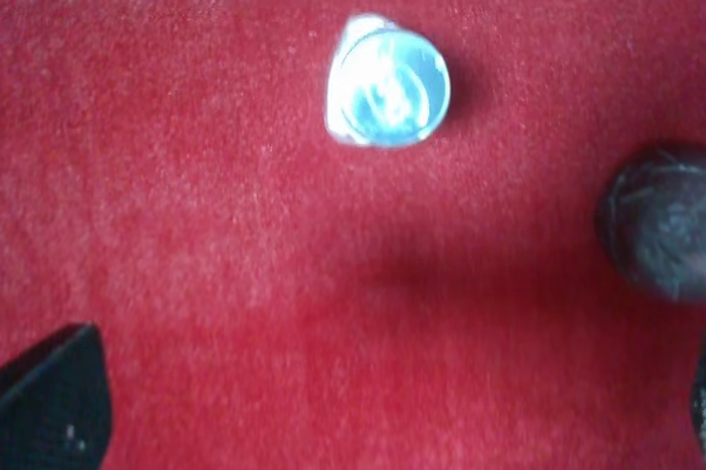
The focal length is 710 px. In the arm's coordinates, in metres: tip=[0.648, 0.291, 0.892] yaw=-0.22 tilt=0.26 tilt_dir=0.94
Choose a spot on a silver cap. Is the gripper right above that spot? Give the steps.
Silver cap: pixel (389, 95)
Going straight down, the gripper lands at: (346, 200)
Offset right in the image ~ 0.007 m
Offset up in the image ~ 0.044 m
Image right, in the arm's axes = (cos(yaw), sin(yaw)) = (cos(-0.22), sin(-0.22)) = (0.976, -0.218)
Image up, in the arm's axes = (-sin(yaw), cos(yaw)) = (0.218, 0.976)
Move = offset right * image right + offset up * image up = 0.007 * (0.976, -0.218) + 0.044 * (0.218, 0.976) = (0.016, 0.041) m
Goal = tip + move = (0.648, 0.291) + (0.016, 0.041) = (0.664, 0.332) m
Distance to move = sqrt(0.016**2 + 0.041**2) = 0.044 m
Lined up (within 0.02 m)? 0.044 >= 0.02, so no
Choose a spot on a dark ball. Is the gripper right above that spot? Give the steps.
Dark ball: pixel (676, 223)
Going straight down, the gripper lands at: (346, 200)
Offset right in the image ~ 0.109 m
Offset up in the image ~ -0.002 m
Image right, in the arm's axes = (cos(yaw), sin(yaw)) = (cos(-0.22), sin(-0.22)) = (0.976, -0.218)
Image up, in the arm's axes = (-sin(yaw), cos(yaw)) = (0.218, 0.976)
Move = offset right * image right + offset up * image up = 0.109 * (0.976, -0.218) + (-0.002) * (0.218, 0.976) = (0.106, -0.026) m
Goal = tip + move = (0.648, 0.291) + (0.106, -0.026) = (0.754, 0.265) m
Distance to move = sqrt(0.106**2 + (-0.026)**2) = 0.109 m
Lined up (within 0.02 m)? 0.109 >= 0.02, so no
